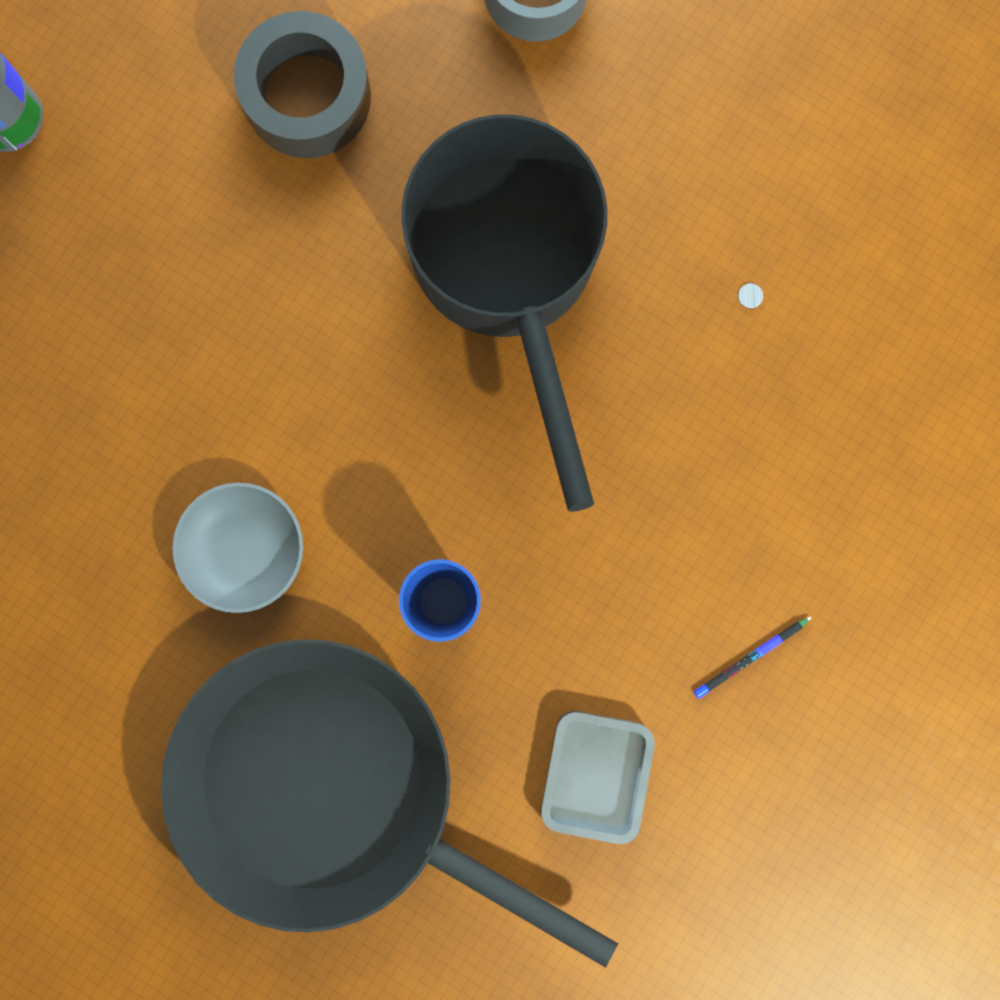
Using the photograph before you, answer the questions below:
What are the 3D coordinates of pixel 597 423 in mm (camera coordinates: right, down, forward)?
(86, -68, 1179)

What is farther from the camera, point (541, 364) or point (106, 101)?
point (106, 101)

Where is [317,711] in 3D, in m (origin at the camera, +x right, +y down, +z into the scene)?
(-0.158, 0.183, 1.152)

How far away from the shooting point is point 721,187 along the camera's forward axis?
47.17 inches

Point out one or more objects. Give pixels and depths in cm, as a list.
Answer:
- bowl (237, 547): 116.3 cm

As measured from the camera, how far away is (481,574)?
3.830 ft

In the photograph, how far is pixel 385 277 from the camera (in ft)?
3.898

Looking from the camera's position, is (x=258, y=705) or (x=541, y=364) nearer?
(x=541, y=364)

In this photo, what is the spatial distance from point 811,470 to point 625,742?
0.290 meters

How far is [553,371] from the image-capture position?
1.079 m

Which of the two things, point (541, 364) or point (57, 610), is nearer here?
point (541, 364)

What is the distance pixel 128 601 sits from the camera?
116.2 centimetres

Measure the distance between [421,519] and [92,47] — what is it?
520 millimetres

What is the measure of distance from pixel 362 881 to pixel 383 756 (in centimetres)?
10.6

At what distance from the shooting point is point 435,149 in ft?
3.643

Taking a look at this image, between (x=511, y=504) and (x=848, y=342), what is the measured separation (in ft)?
1.094

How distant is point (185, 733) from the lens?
44.04 inches

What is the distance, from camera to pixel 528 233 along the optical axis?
1.189 metres
